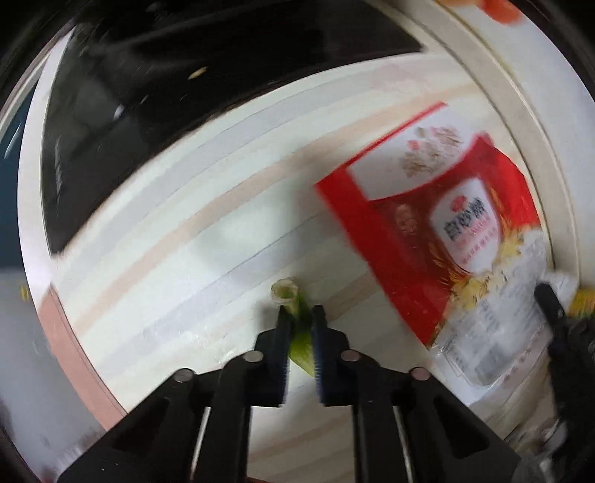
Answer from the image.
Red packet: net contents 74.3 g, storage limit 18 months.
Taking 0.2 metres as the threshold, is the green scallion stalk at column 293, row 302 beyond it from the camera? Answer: no
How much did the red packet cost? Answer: The photo can't tell me what the red packet cost.
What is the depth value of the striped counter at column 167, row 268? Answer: ~0.120 metres
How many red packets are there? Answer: There is one red packet.
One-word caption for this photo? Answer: Gripping
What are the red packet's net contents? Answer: 74.3 g
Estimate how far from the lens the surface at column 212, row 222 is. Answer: ~0.122 metres
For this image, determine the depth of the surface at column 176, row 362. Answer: ~0.120 metres
